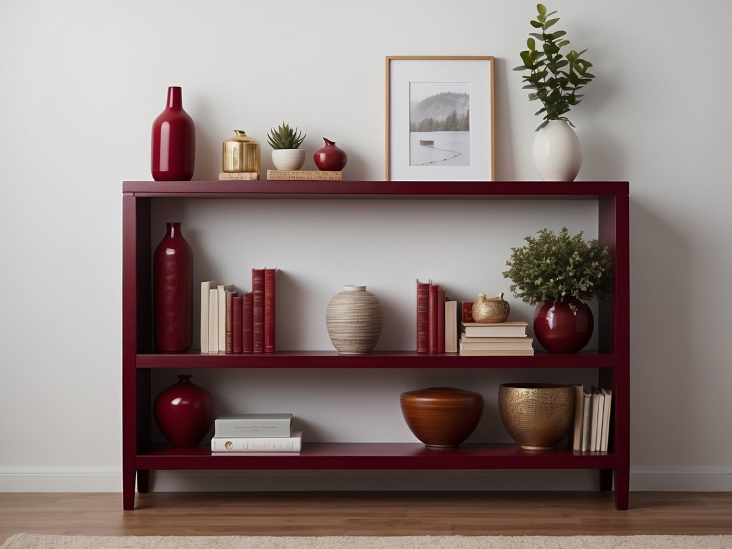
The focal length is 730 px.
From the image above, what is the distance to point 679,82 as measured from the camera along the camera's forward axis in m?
2.97

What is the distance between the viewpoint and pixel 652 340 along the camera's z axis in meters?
2.98

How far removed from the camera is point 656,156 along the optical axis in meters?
2.97

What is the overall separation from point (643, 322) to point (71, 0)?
2.68m

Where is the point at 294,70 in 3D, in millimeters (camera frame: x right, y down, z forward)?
(-290, -828, 2973)

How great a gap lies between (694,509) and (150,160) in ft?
8.21

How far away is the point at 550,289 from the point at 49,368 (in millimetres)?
2021

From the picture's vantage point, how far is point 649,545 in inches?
90.6

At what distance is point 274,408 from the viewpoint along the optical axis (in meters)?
2.98

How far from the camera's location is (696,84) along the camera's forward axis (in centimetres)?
296

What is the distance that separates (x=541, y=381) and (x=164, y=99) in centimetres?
192

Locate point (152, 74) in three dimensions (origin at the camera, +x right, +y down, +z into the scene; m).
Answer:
(-0.87, -0.81, 2.98)

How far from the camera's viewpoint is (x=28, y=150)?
2996 mm

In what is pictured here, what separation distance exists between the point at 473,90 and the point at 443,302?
87 cm

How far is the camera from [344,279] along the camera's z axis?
2983 mm

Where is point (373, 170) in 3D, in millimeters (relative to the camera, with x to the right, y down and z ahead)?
(32, -421, 2963)

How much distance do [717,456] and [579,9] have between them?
1906 millimetres

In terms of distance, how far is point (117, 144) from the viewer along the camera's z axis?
9.78ft
